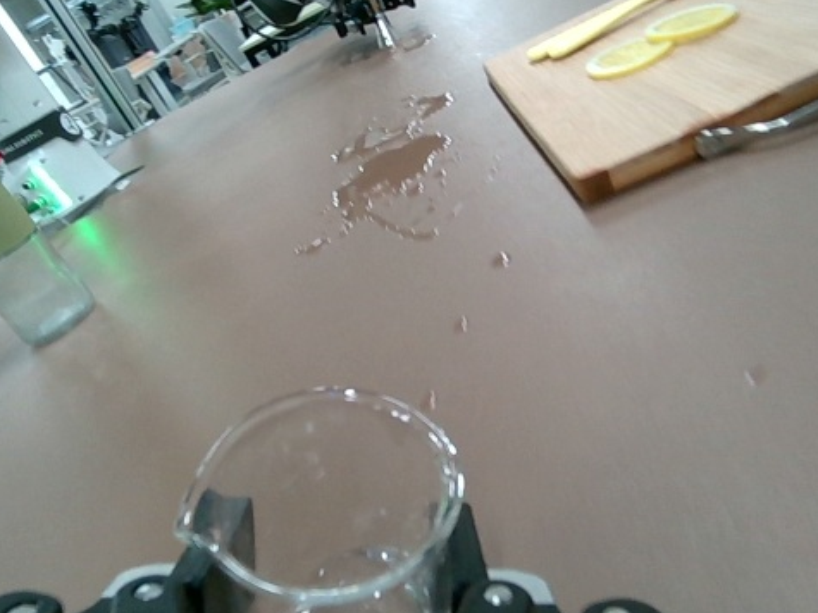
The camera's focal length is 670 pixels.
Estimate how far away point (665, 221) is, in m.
0.31
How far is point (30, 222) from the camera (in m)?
0.58
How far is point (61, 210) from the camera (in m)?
1.06
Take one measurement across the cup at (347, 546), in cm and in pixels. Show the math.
True span ≈ 5.0 cm
Edge pixels: (195, 546), (445, 546)
Span in the image = 445 − 195 = 250 px
